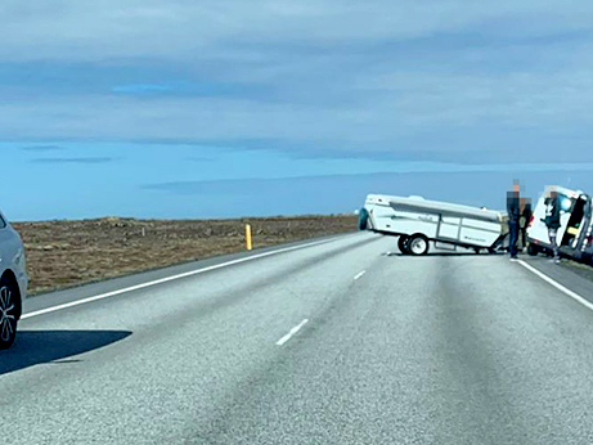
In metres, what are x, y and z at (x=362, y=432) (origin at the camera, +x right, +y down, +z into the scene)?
(0.46, 1.47, 8.14)

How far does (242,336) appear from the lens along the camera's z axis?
14.0 meters

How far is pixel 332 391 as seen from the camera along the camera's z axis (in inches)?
390

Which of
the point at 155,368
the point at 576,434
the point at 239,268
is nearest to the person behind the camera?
the point at 576,434

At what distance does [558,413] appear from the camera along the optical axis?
28.9ft

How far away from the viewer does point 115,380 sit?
10584 millimetres

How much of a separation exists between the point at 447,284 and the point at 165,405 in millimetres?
14673

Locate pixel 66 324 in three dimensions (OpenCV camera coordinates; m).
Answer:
(-3.05, 1.36, 15.65)

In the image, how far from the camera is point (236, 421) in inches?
338

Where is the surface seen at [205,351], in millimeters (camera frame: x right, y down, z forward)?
(-977, 1385, 12579)

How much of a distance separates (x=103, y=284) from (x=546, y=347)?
12.5m

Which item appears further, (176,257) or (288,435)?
(176,257)

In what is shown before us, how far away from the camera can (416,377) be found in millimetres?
10717

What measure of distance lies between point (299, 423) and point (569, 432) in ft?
6.32

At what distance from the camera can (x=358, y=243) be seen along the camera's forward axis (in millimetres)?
47826

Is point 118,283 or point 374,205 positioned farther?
point 374,205

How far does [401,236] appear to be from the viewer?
3767 centimetres

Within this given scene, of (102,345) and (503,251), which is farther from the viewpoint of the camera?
(503,251)

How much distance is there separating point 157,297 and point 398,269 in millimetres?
10144

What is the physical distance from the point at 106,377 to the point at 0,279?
297cm

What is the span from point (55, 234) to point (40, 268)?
41.5 metres

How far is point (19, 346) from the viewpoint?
43.7 ft

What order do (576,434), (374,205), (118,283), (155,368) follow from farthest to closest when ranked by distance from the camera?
(374,205)
(118,283)
(155,368)
(576,434)
